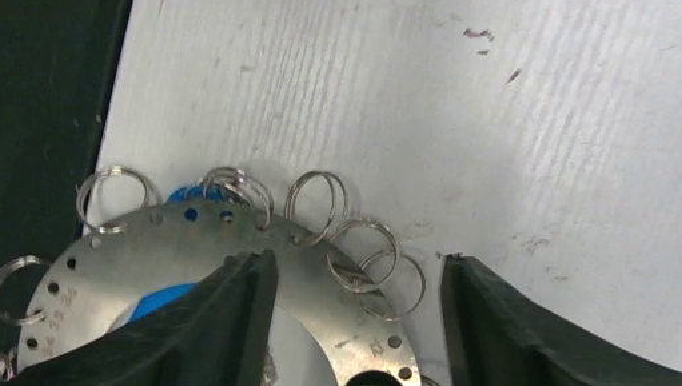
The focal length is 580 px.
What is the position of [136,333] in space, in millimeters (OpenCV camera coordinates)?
(-33, 23, 95)

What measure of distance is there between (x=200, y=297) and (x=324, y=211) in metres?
0.079

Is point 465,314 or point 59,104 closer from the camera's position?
point 465,314

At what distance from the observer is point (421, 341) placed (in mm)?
188

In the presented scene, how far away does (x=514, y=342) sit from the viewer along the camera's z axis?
0.286ft

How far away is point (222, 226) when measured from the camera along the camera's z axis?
18.5 cm

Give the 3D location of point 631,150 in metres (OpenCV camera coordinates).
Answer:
(0.087, -0.013, 0.168)

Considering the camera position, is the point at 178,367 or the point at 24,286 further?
the point at 24,286

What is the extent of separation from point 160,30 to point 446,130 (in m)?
0.096

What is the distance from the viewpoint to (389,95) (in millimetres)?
178

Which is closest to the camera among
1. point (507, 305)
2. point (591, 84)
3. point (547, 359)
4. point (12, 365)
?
point (547, 359)

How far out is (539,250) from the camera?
17.7cm

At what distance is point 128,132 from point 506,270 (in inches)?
5.14

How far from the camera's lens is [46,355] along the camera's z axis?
200 mm

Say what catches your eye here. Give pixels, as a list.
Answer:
- keyring [339,339]

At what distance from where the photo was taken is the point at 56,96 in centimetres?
19.6

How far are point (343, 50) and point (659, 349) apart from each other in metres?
0.135

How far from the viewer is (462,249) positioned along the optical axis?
0.181 meters
